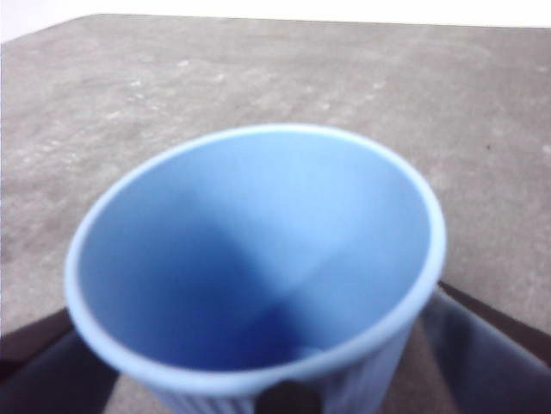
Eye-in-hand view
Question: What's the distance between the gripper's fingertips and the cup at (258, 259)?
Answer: 12 millimeters.

